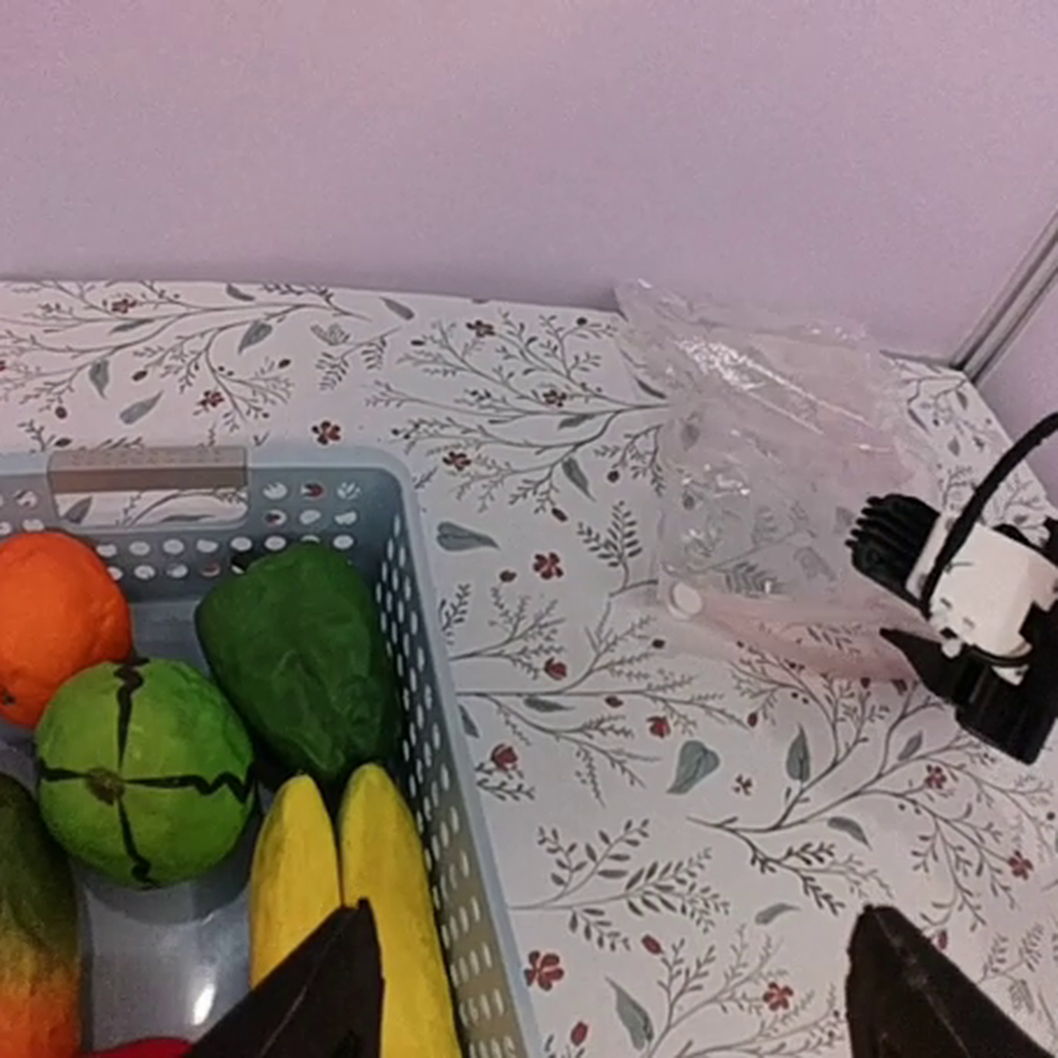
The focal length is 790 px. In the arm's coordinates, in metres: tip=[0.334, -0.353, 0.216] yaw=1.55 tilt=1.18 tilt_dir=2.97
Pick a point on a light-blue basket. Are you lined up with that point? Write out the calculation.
Light-blue basket: at (421, 697)
Going straight down, the gripper lands at: (426, 1035)
Gap right in the image ≈ -0.017 m
Gap up in the image ≈ 0.113 m
Image right, in the arm's axes = (cos(yaw), sin(yaw)) = (cos(1.55), sin(1.55)) = (0.021, 1.000)
Image up, in the arm's axes = (-sin(yaw), cos(yaw)) = (-1.000, 0.021)
Move = gap right × image right + gap up × image up = -0.017 × (0.021, 1.000) + 0.113 × (-1.000, 0.021) = (-0.113, -0.015) m
Goal = tip + move = (0.334, -0.353) + (-0.113, -0.015) = (0.221, -0.368) m
Distance to move = √((-0.113)² + (-0.015)²) = 0.114 m
Lined up (within 0.02 m)? 0.114 ≥ 0.02, so no
